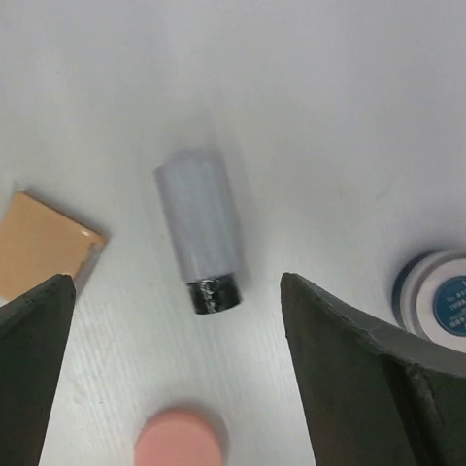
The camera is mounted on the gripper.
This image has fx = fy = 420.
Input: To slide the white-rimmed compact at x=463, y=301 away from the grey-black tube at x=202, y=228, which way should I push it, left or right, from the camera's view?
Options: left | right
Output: right
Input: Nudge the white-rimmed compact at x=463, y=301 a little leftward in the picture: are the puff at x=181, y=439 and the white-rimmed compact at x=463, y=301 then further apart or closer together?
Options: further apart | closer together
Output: closer together
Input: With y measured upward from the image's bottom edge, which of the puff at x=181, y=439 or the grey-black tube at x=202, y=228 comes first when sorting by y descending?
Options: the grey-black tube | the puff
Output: the grey-black tube
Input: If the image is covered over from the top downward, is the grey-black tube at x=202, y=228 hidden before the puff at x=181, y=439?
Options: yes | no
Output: yes
